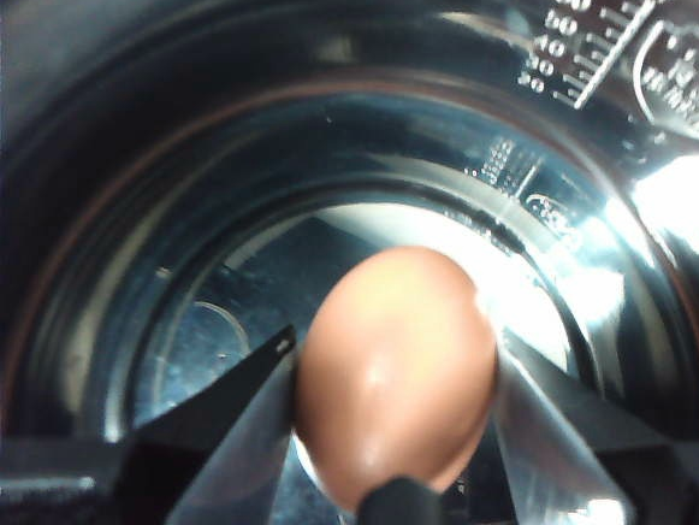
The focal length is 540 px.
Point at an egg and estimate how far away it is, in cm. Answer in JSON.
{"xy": [397, 369], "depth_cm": 9.9}
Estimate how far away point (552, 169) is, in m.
0.166
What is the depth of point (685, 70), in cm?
11.5
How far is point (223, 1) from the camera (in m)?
0.127
